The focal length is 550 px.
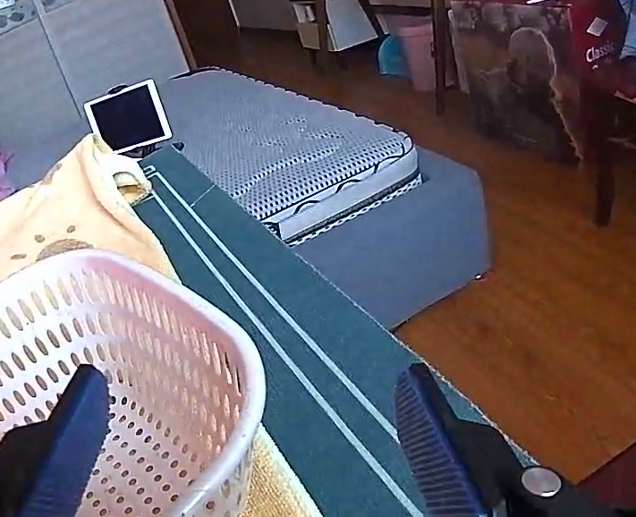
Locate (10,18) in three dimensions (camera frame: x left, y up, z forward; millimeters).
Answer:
(1981, 1583, 2953)

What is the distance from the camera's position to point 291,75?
340.9 cm

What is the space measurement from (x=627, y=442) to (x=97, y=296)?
95.9cm

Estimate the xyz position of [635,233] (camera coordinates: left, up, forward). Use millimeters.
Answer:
(-848, 58, 1288)

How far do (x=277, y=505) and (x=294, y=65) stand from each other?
368.8cm

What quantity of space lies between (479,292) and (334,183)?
45.7 centimetres

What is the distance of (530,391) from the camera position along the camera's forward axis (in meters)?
1.016

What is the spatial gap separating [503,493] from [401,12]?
3.207 meters

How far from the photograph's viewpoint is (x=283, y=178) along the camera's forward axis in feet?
3.851

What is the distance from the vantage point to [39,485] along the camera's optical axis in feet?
0.244

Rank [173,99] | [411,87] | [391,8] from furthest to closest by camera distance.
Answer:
[391,8] → [411,87] → [173,99]

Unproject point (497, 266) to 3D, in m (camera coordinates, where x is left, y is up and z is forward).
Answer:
(-0.459, -0.024, 1.354)

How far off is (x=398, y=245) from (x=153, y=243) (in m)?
0.915

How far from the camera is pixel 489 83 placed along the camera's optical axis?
5.918 feet

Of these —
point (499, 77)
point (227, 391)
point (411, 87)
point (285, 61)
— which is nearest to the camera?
point (227, 391)

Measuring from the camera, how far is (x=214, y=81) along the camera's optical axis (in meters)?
2.143

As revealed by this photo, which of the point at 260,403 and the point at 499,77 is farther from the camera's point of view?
the point at 499,77

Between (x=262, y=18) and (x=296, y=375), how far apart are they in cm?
480.2

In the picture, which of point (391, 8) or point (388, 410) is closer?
point (388, 410)

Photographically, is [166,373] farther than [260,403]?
Yes

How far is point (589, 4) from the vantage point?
4.483 feet

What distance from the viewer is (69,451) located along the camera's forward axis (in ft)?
0.293

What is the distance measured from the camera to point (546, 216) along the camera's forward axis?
1.467 metres
